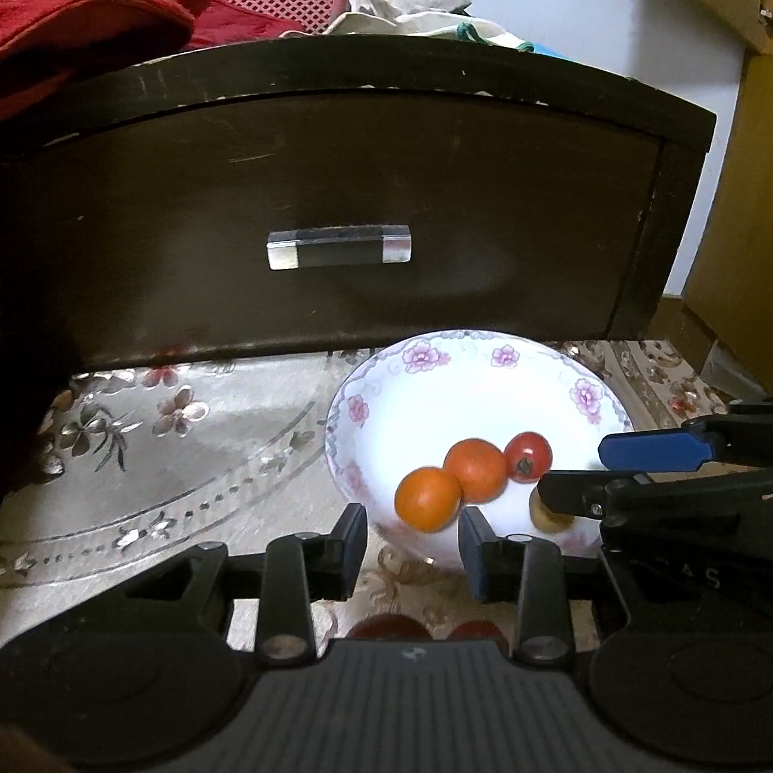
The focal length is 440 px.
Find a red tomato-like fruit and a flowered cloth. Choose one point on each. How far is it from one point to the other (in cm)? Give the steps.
Red tomato-like fruit: pixel (527, 456), depth ≈ 23.7 cm
Flowered cloth: pixel (160, 451), depth ≈ 25.8 cm
Difference in the image plane ≈ 23.0 cm
Depth difference = 25.8 - 23.7 = 2.1 cm
Total distance = √(difference in the image plane² + depth difference²) = √(23.0² + 2.1²) = 23.1 cm
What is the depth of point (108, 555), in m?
0.200
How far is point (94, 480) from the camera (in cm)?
23.4
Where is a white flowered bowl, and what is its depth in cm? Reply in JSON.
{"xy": [451, 380], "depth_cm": 30.3}
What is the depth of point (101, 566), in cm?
19.4
